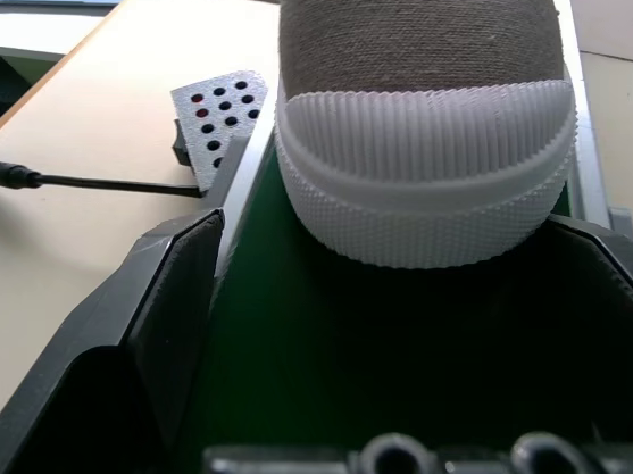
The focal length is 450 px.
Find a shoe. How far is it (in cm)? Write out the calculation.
Pixel: (425, 122)
Endpoints: (286, 98), (572, 98)
Span in pixels = 572 - 286 = 286 px
Physical span: about 4.8 cm
Depth = focal length * physical span / span in pixels = 450 * 4.8 / 286 = 7.6 cm
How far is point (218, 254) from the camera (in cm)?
10.0
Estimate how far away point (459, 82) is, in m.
0.072
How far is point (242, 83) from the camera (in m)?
0.191
